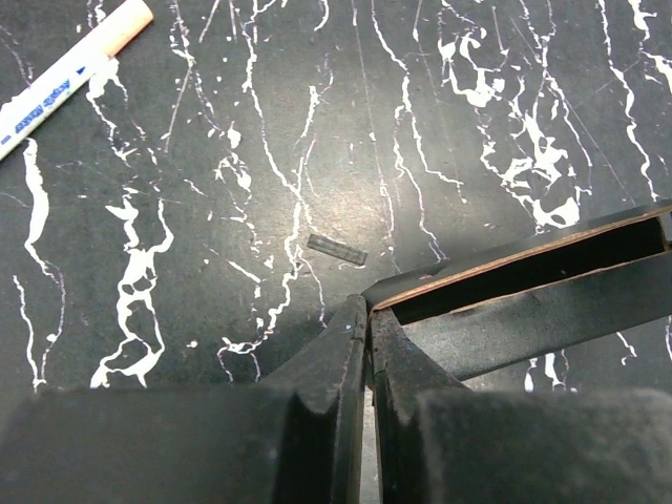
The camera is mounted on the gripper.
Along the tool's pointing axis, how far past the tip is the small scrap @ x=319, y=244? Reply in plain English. The small scrap @ x=319, y=244 lies ahead of the gripper tips, along the gripper axis, by 67 mm.
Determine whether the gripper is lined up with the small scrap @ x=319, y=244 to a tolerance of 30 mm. no
